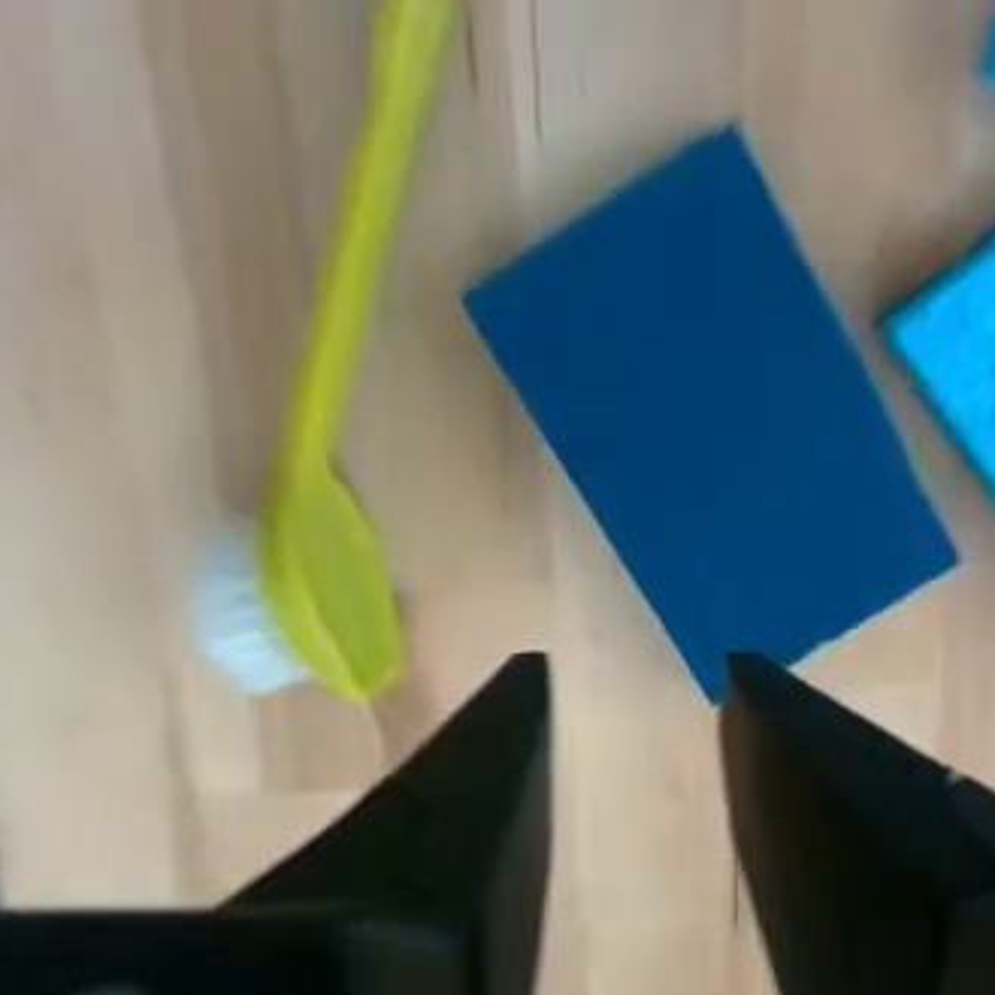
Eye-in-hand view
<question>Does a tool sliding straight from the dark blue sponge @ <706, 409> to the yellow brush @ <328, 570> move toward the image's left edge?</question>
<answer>Yes</answer>
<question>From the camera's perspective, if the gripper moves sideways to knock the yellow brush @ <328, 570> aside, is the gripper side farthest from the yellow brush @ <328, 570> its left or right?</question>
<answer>Right</answer>
